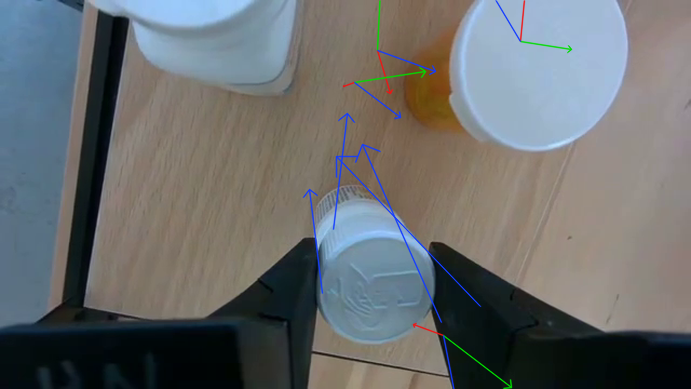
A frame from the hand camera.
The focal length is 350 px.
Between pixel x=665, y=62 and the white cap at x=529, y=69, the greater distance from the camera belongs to pixel x=665, y=62.
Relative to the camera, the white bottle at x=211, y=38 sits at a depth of 2.9 inches.
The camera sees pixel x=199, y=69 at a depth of 3.5 inches.
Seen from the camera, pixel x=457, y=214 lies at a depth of 8.3 inches.
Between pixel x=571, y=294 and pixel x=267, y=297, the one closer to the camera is pixel x=267, y=297.
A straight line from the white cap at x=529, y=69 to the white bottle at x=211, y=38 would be 3.1 inches long.
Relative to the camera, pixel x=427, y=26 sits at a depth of 6.7 inches.
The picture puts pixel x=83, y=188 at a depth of 6.4 inches.
